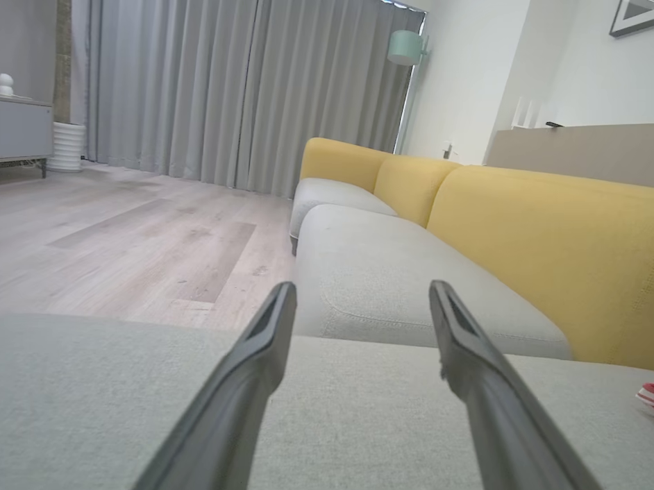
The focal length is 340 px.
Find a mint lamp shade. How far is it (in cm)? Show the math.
Pixel: (406, 44)
Edges: (388, 45), (422, 50)
Apparent span = √((422 − 388)² + (50 − 45)²) = 34 px
Physical span ≈ 29.5 cm
Distance from the camera = focal length × physical span / apparent span = 340 × 29.5 / 34 = 295.0 cm
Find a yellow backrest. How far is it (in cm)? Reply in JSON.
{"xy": [575, 250], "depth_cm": 79.5}
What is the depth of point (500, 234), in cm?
109.5
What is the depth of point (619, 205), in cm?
72.9
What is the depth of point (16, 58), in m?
2.133
